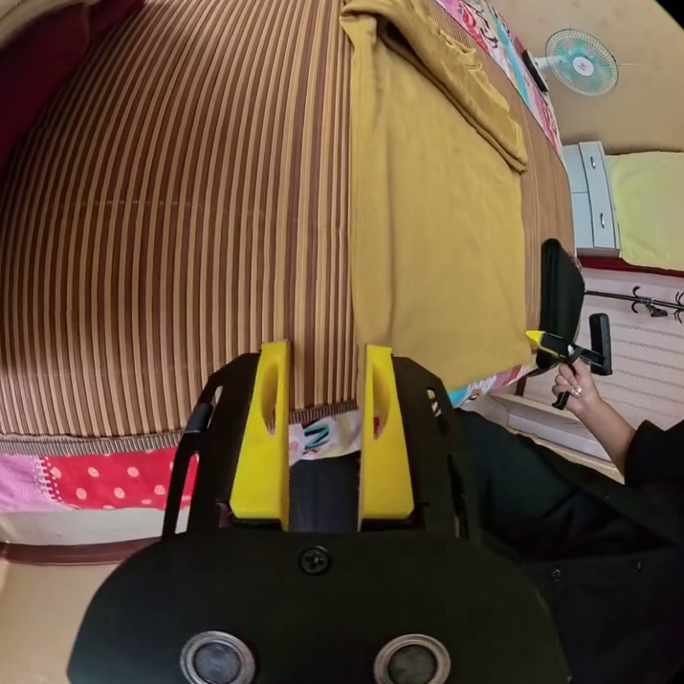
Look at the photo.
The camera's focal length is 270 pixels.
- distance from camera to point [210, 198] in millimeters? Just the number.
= 153
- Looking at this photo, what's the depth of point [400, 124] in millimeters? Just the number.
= 245
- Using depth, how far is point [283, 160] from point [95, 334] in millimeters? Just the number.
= 181
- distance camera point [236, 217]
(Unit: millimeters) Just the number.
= 166
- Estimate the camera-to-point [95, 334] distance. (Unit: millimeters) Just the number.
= 124
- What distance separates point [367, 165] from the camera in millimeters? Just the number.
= 219
